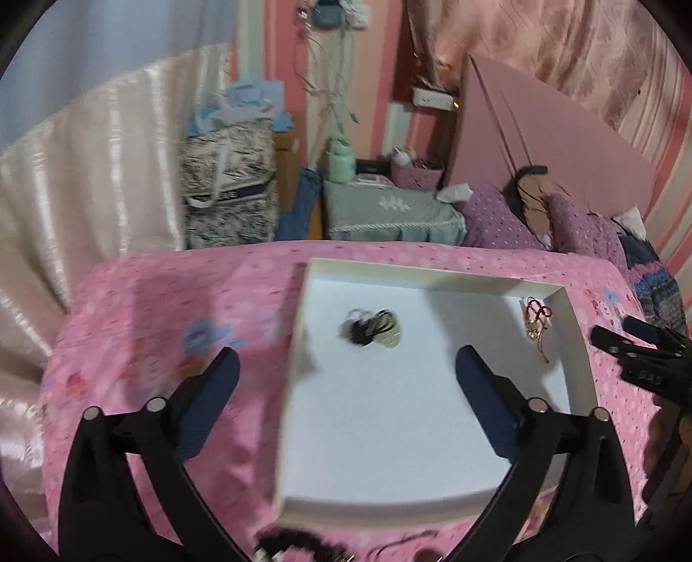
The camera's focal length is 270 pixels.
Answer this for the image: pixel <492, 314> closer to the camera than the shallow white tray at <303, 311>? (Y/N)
N
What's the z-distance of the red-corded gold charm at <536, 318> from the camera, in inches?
10.5 in
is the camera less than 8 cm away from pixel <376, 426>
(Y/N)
N
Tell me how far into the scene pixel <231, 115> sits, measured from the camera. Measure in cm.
60.8 cm
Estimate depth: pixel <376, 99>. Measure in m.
0.785 m
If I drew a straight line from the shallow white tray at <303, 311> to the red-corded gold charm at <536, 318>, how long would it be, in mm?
277 mm
